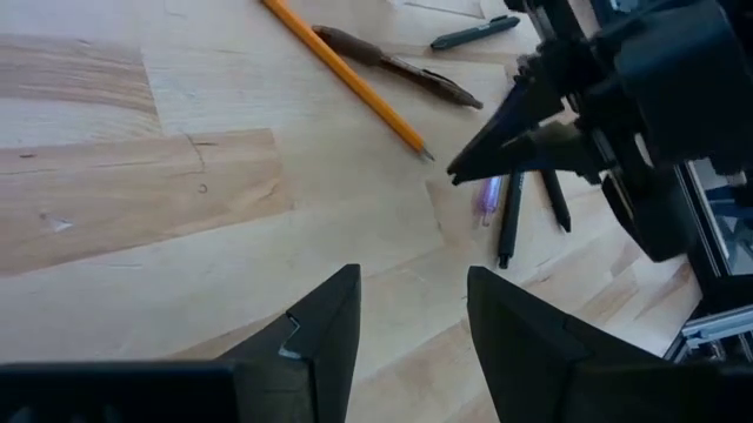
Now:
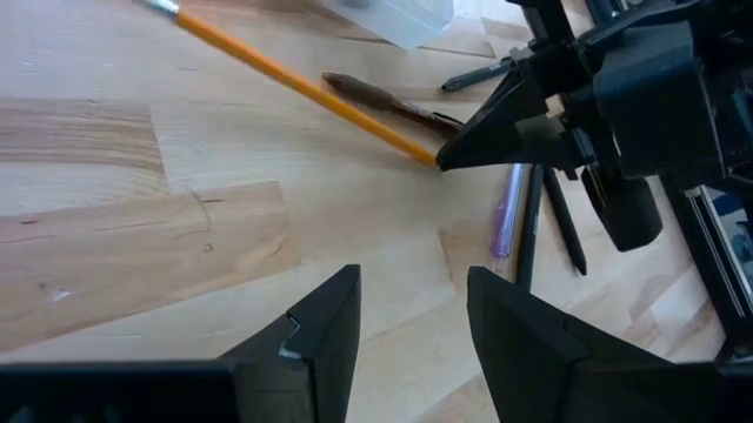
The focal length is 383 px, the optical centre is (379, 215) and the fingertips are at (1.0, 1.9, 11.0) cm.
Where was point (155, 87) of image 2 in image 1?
[146, 31]
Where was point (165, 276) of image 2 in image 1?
[162, 213]
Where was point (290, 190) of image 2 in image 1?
[281, 138]
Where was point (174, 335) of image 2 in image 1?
[174, 268]
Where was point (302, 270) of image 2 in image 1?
[296, 215]
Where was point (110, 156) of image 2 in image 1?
[103, 96]
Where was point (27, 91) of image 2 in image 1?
[17, 27]
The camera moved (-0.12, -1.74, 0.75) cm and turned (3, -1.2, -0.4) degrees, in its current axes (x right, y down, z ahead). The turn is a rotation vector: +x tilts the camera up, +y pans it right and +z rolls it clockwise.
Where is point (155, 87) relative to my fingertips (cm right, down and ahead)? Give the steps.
In image 1: (146, 31)
Lens distortion: small
Without the rotation = (146, 31) rotated by (-3, 1.2, 0.4) degrees = (163, 56)
Parallax in y = 56 − 87 = -31 px
Pixels from centre = 56 − 215 = -159 px
Depth = (focal length × move down − pixels from centre × move ahead) ÷ parallax = (383 × (-1.74) − (-159) × 0.75) ÷ (-31) = (-666.42 − (-119.25)) ÷ (-31) = -547.17 ÷ (-31) = 17.7 cm
Right of the camera = (x − centre x) × depth ÷ focal length = (155 − 379) × 17.7 ÷ 383 = -10.4 cm
Down from the camera = (y − centre y) × depth ÷ focal length = (87 − 215) × 17.7 ÷ 383 = -5.9 cm
From the fingertips = (right, down, depth) − fingertips = (-10.4, -5.9, 17.7) − (1.0, 1.9, 11.0) = (-11.4, -7.8, 6.7) cm
Would closing now pinch that exact spot? no
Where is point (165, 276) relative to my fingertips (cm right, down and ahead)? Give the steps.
In image 1: (162, 213)
Lens distortion: small
Without the rotation = (162, 213) rotated by (-3, 1.2, 0.4) degrees = (172, 232)
Parallax in y = 232 − 276 = -44 px
Pixels from centre = 232 − 215 = 17 px
Depth = (focal length × move down − pixels from centre × move ahead) ÷ parallax = (383 × (-1.74) − 17 × 0.75) ÷ (-44) = (-666.42 − 12.75) ÷ (-44) = -679.17 ÷ (-44) = 15.4 cm
Right of the camera = (x − centre x) × depth ÷ focal length = (165 − 379) × 15.4 ÷ 383 = -8.6 cm
Down from the camera = (y − centre y) × depth ÷ focal length = (276 − 215) × 15.4 ÷ 383 = 2.5 cm
From the fingertips = (right, down, depth) − fingertips = (-8.6, 2.5, 15.4) − (1.0, 1.9, 11.0) = (-9.6, 0.6, 4.4) cm
Would closing now pinch that exact spot? no
